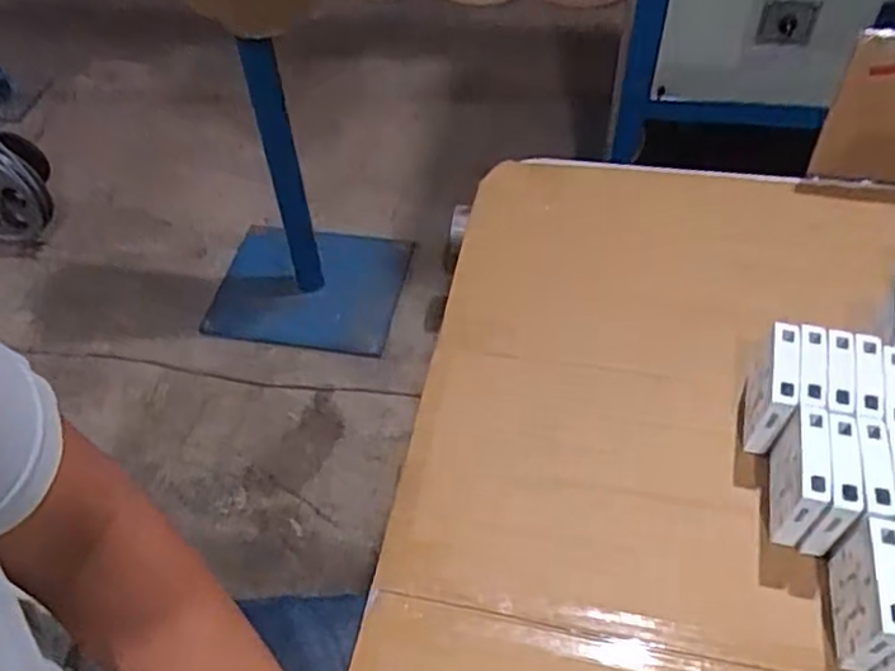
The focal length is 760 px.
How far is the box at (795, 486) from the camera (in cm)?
62.4
